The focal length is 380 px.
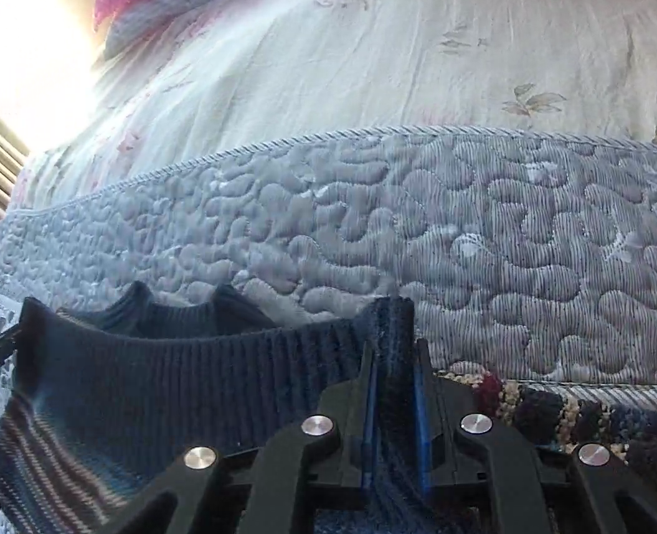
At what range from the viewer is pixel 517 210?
0.595 ft

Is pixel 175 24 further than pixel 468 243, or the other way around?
pixel 175 24

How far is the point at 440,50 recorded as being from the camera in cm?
27.7

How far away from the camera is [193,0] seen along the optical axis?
1.869 ft

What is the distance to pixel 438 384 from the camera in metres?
0.093

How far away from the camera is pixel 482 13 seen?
0.283 metres

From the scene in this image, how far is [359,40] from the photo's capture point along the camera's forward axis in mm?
313

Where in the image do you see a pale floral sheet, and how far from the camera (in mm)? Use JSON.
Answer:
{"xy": [488, 35], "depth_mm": 270}

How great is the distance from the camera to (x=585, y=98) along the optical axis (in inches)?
8.42

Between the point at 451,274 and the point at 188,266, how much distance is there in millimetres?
191

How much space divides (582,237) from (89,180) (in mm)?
528

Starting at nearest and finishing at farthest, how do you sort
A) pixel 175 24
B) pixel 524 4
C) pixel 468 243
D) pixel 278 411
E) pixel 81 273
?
pixel 278 411, pixel 468 243, pixel 524 4, pixel 81 273, pixel 175 24

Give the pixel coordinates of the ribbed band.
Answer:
[176, 377]

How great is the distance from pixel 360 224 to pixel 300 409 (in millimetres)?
114

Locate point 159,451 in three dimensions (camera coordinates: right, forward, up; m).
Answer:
(-0.089, 0.165, -0.092)

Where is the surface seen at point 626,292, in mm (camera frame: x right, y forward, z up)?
(142, 143, -14)

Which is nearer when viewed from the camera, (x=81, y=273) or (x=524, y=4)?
(x=524, y=4)

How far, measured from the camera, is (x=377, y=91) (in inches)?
10.78

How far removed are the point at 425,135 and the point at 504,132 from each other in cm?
5.1
